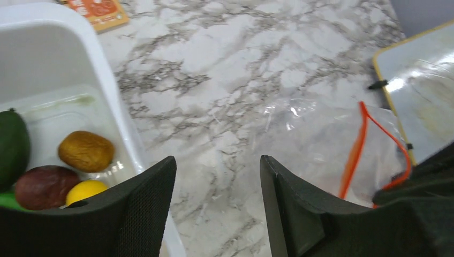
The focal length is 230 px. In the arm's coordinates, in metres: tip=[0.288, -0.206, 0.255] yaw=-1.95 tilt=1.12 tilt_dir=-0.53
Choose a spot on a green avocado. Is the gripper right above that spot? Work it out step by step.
Green avocado: pixel (14, 137)
Spot straight below the gripper: (180, 173)
Offset right in the picture ~ -0.207 m
Offset up in the picture ~ 0.040 m
Picture right, in the arm's axes = (cos(yaw), sin(yaw)) = (cos(-1.95), sin(-1.95)) = (-0.370, -0.929)
Picture up, in the arm's axes = (-sin(yaw), cos(yaw)) = (0.929, -0.370)
Move = offset right * picture right + offset up * picture up = -0.207 * (-0.370, -0.929) + 0.040 * (0.929, -0.370) = (0.114, 0.178) m
Target = tip + move = (0.288, -0.206) + (0.114, 0.178) = (0.402, -0.028) m
Distance to move = sqrt(0.114**2 + 0.178**2) = 0.211 m
Lined up (within 0.02 m)? 0.211 >= 0.02, so no
